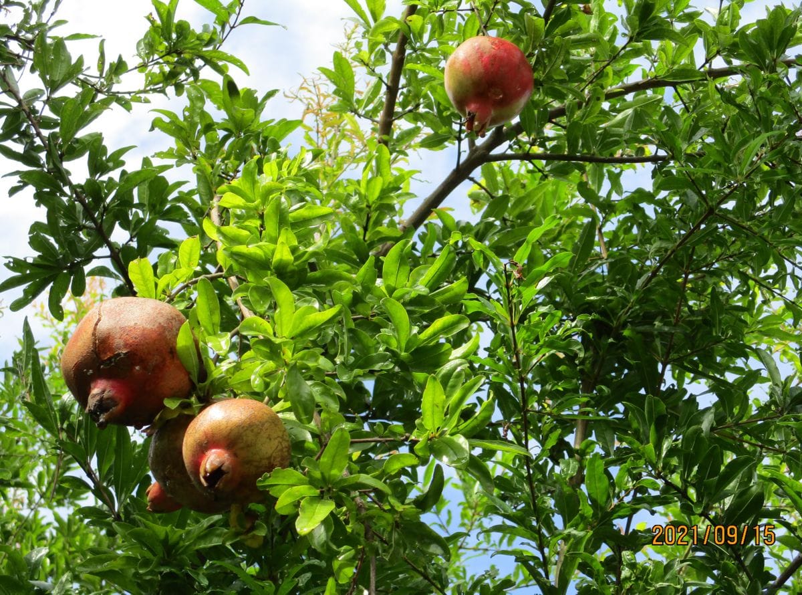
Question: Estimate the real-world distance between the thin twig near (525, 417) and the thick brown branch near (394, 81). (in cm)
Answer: Just about 44.2 cm.

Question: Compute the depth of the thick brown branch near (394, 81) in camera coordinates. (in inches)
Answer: About 50.6 in.

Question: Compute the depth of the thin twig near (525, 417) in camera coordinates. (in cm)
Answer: Looks like 100.3 cm.

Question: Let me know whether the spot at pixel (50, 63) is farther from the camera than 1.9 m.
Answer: no

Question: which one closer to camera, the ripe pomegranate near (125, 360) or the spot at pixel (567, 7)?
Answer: The ripe pomegranate near (125, 360) is closer to the camera.

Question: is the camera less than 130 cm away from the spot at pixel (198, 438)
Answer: yes

